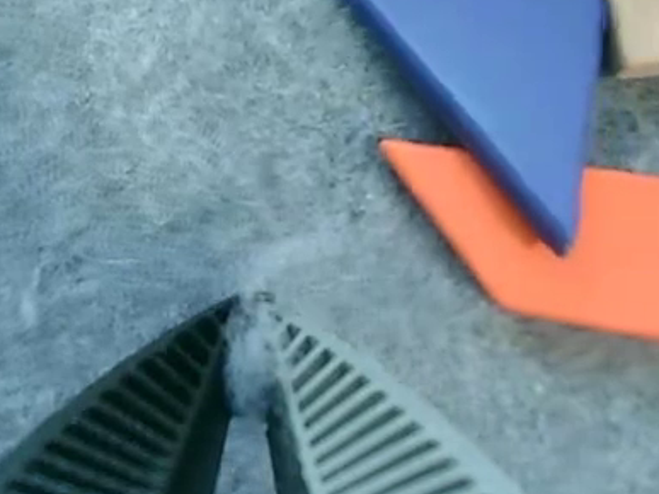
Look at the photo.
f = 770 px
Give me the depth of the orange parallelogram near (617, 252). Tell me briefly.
It's 12.3cm away.

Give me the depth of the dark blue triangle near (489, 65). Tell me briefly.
It's 12.4cm away.

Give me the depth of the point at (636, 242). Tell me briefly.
It's 12.2cm away.

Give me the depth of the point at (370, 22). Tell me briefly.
It's 13.4cm away.

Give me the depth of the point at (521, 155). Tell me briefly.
It's 12.0cm away.

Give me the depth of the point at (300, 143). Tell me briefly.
It's 14.2cm away.

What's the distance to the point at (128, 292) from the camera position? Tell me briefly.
The camera is 14.6cm from the point at (128, 292).

